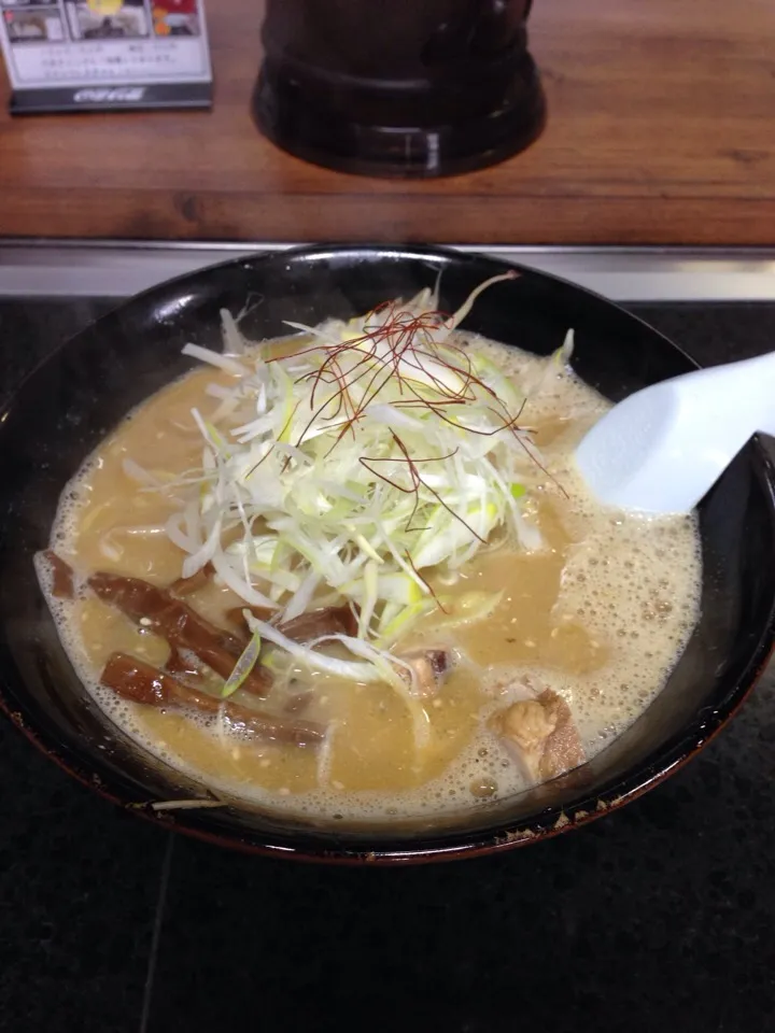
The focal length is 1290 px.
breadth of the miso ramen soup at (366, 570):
0.17 metres.
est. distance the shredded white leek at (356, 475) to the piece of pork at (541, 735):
0.09 metres.
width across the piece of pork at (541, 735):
0.02 metres.
